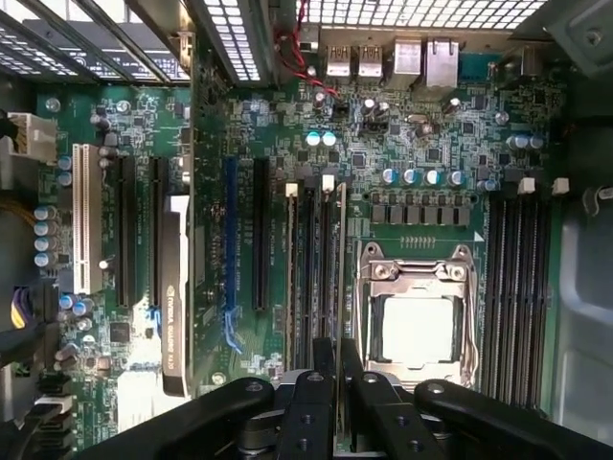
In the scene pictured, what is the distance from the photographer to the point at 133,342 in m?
0.23

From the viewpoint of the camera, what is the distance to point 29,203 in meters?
0.22

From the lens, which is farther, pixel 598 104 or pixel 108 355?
pixel 108 355

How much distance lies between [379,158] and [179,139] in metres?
0.12

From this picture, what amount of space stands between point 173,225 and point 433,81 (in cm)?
15.0

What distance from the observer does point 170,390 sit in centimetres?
16.5

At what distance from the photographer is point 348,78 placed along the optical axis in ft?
0.70

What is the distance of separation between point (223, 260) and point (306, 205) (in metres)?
0.06

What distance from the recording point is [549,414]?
23.7 centimetres

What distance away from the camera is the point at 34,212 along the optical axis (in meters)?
0.22

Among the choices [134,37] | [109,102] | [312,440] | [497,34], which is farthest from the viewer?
[109,102]

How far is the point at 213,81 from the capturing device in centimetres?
18.2

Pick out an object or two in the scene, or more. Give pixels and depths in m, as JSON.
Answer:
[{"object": "motherboard", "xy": [421, 144], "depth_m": 0.228}, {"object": "CPU socket", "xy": [418, 321], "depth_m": 0.227}]

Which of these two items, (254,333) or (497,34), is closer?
(497,34)

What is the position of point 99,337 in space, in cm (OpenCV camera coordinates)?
(-12.8, 6.4, 23.1)

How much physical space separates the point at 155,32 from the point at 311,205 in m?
0.12

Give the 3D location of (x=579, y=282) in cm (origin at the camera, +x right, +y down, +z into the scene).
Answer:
(16.3, 2.8, 22.2)

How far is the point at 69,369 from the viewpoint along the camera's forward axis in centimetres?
23.2
